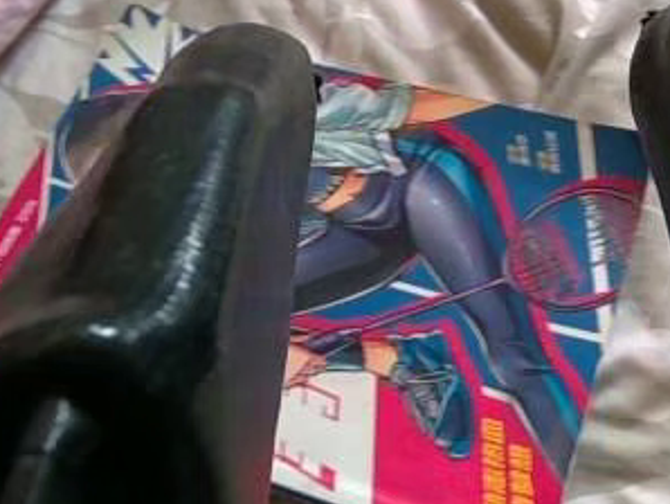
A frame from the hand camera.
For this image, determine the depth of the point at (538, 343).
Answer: ~28.2 centimeters
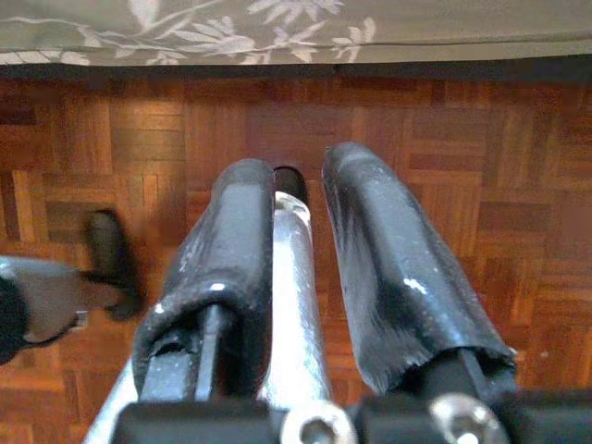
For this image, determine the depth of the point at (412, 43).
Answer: ~38.2 centimeters
